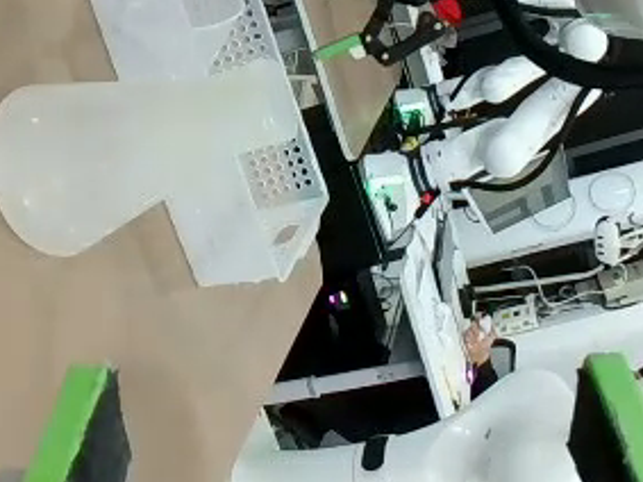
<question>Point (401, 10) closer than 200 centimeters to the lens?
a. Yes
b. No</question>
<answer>a</answer>
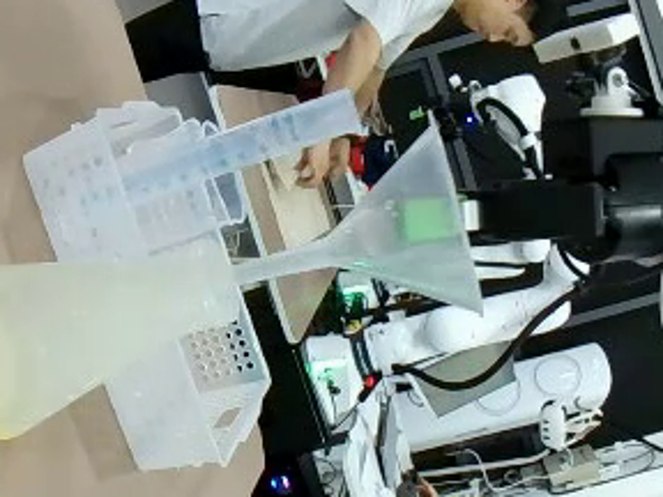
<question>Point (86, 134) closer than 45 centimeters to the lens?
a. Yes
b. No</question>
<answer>b</answer>
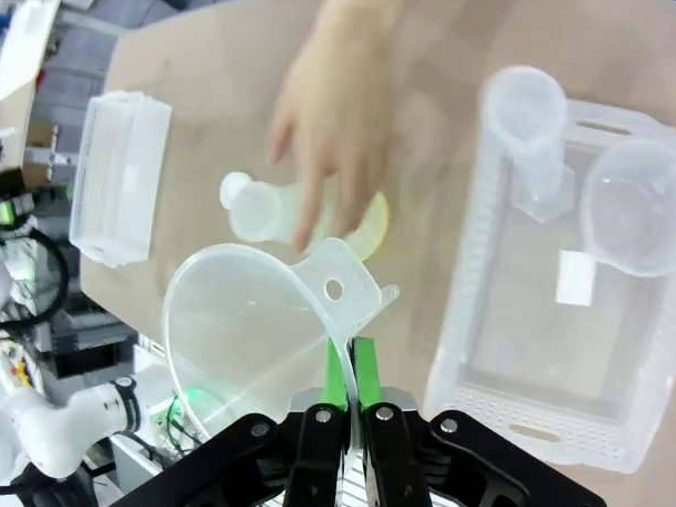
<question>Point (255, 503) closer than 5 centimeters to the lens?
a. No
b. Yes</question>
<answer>a</answer>
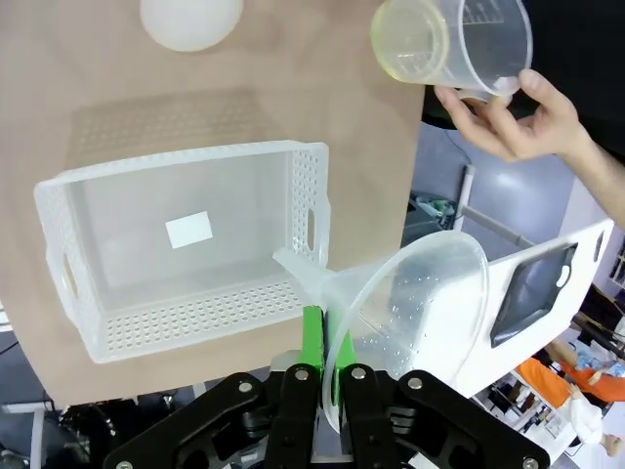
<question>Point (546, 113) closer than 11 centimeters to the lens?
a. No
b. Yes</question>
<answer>a</answer>
